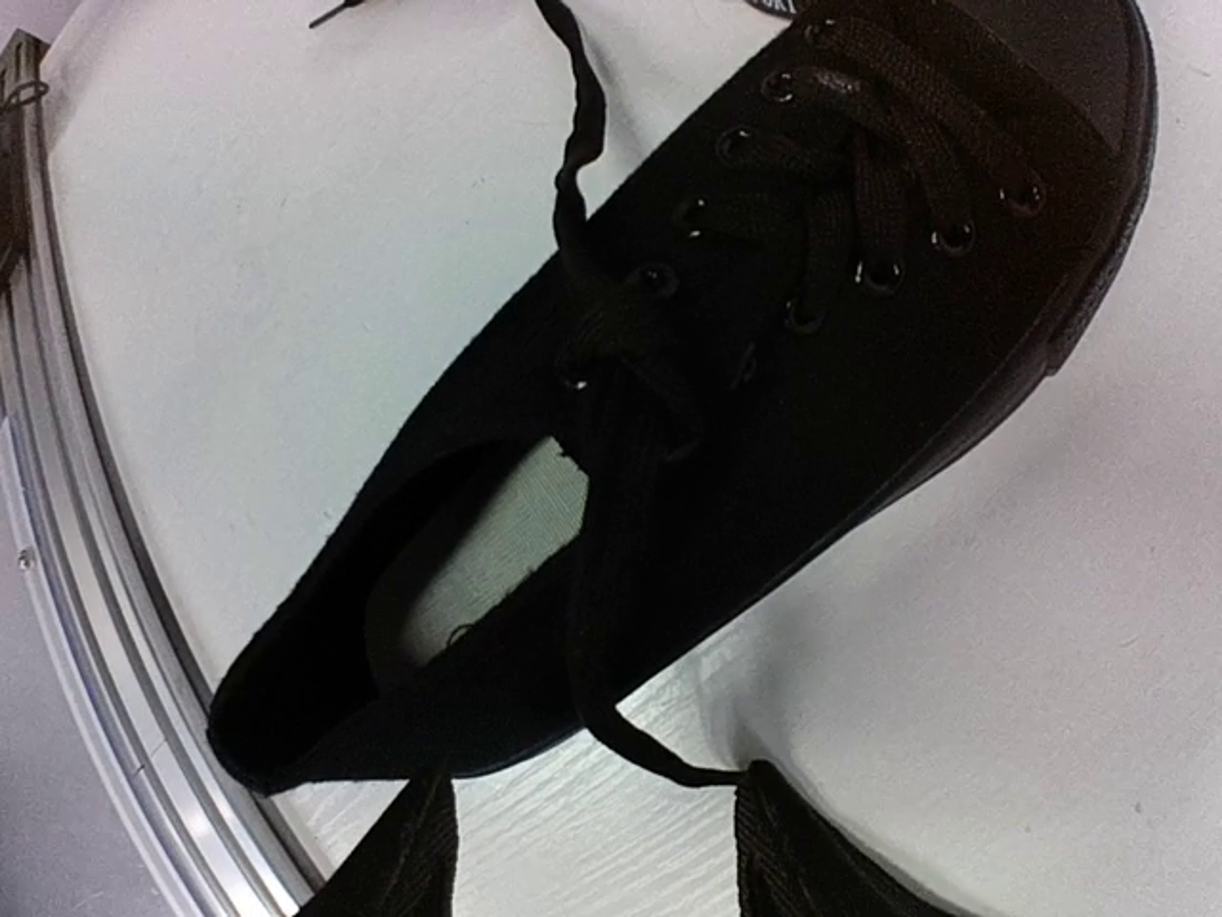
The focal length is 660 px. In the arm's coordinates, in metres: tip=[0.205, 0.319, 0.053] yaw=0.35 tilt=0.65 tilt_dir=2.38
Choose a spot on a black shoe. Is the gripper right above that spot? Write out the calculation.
Black shoe: at (875, 239)
Spot straight below the gripper: (683, 701)
Error right in the image ≈ 0.044 m
Error up in the image ≈ 0.087 m
Image right, in the arm's axes = (cos(yaw), sin(yaw)) = (cos(0.35), sin(0.35)) = (0.939, 0.343)
Image up, in the arm's axes = (-sin(yaw), cos(yaw)) = (-0.343, 0.939)
Move = error right × image right + error up × image up = 0.044 × (0.939, 0.343) + 0.087 × (-0.343, 0.939) = (0.011, 0.097) m
Target = tip + move = (0.205, 0.319) + (0.011, 0.097) = (0.216, 0.416) m
Length of the move = √(0.011² + 0.097²) = 0.098 m
Lined up (within 0.02 m)? 0.098 ≥ 0.02, so no
